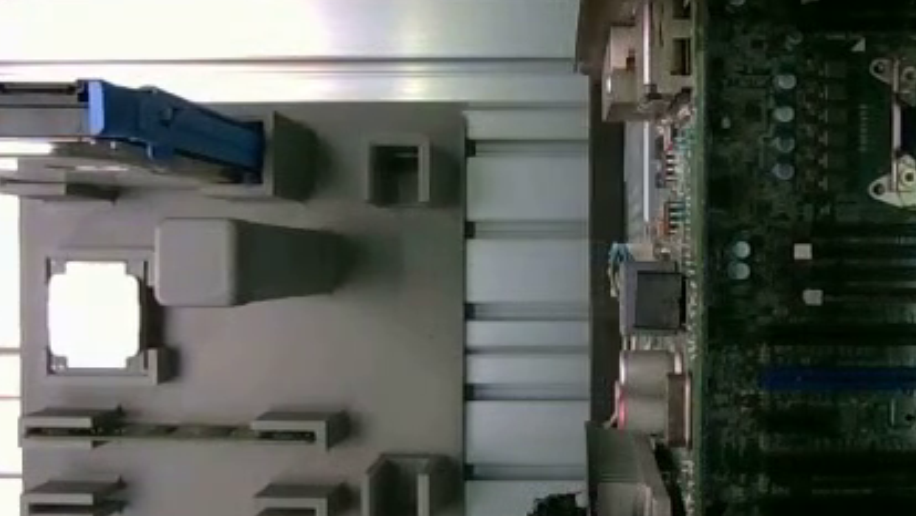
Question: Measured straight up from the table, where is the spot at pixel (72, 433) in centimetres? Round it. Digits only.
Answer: 3

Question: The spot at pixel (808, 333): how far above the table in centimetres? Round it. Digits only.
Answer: 2

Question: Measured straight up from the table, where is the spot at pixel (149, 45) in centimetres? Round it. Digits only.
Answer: 0

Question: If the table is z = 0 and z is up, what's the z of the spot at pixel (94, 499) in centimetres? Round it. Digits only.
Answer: 3

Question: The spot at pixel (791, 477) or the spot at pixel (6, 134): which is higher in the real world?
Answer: spot at pixel (6, 134)

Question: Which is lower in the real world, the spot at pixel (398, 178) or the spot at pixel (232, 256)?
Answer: spot at pixel (398, 178)

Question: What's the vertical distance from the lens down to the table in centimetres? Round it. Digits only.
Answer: 42

